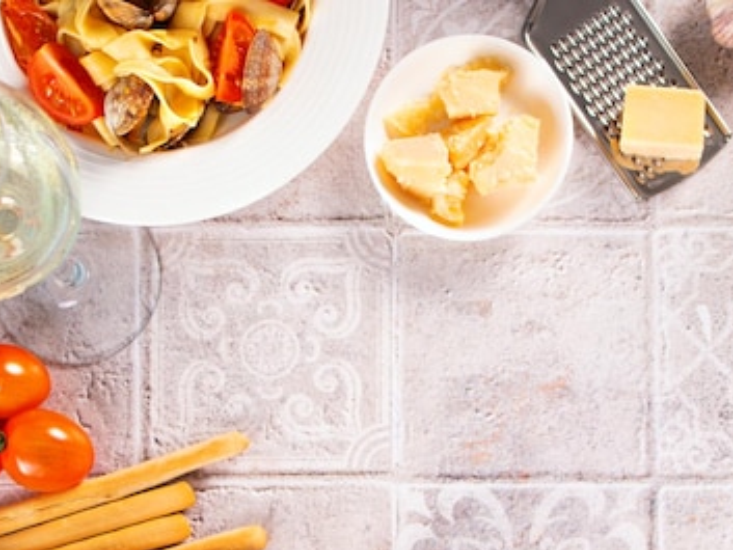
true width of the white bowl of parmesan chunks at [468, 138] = 10.0 cm.
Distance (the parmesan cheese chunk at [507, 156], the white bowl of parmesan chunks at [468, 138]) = 2.3 cm.
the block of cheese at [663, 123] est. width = 3.9 cm.
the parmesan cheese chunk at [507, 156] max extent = 4.5 cm.
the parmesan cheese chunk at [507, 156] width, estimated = 2.9 cm.
